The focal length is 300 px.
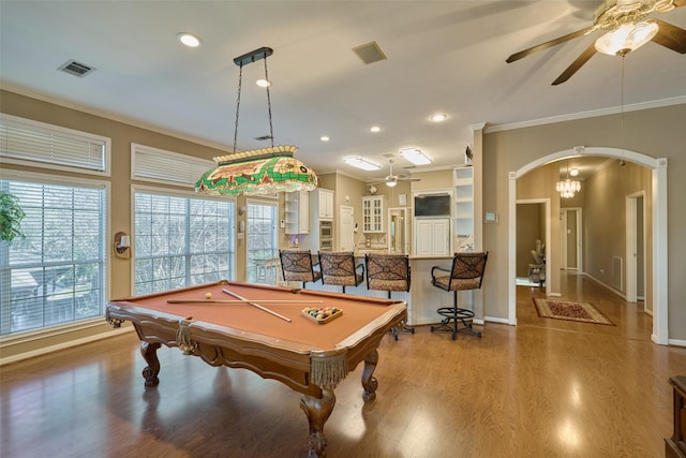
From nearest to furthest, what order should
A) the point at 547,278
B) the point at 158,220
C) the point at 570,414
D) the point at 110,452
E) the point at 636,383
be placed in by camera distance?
the point at 110,452
the point at 570,414
the point at 636,383
the point at 158,220
the point at 547,278

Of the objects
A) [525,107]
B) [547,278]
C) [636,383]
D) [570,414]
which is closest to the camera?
[570,414]

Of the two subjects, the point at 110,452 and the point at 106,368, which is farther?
the point at 106,368

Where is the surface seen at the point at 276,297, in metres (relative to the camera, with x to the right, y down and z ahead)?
(-0.66, 0.68, 2.93)

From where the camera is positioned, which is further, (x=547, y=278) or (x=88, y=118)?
(x=547, y=278)

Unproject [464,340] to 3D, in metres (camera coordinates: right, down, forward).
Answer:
(1.58, 1.44, 3.85)

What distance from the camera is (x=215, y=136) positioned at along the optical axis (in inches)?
200

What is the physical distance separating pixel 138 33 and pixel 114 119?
2259mm

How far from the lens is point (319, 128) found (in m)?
4.62

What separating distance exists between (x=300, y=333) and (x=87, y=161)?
12.8 ft

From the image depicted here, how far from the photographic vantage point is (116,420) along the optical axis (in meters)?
2.24

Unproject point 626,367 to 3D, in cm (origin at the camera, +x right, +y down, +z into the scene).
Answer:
(294, 143, 308)

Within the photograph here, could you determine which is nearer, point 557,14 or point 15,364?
point 557,14

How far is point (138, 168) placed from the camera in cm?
439

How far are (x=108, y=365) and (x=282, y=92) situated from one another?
3.55m

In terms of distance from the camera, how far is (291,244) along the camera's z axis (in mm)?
7430

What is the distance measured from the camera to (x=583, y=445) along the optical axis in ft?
6.51

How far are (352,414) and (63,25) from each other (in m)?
3.76

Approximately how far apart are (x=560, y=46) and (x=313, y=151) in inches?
166

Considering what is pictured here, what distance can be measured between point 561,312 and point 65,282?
733 cm

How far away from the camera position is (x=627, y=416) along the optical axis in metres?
2.28

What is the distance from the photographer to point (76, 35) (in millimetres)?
2430

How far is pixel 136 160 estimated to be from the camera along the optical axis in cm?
436
